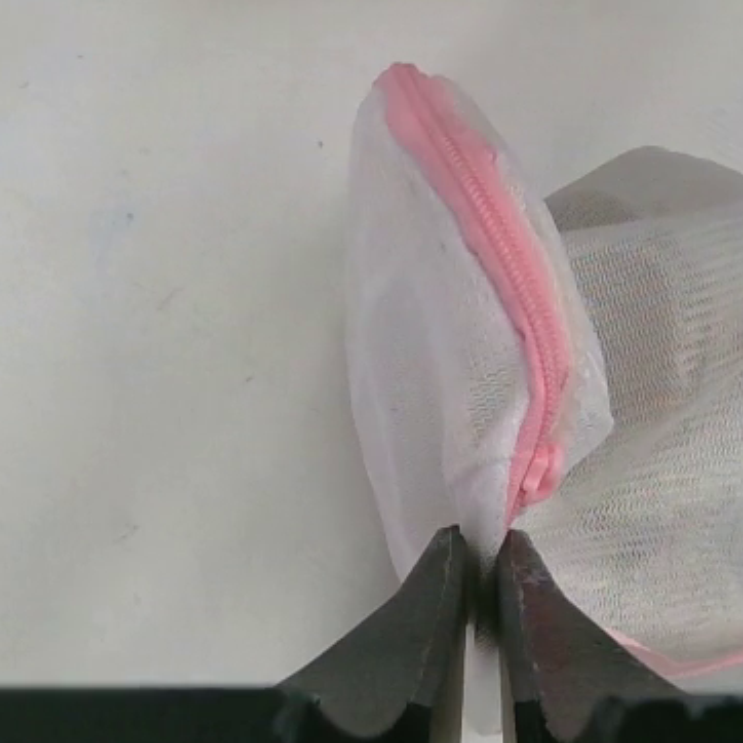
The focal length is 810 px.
[INFO] L/R of the bag at x=680, y=483 w.r.t. gripper: right
[INFO] the pink zipper at x=456, y=159 fingertip range: 7 centimetres
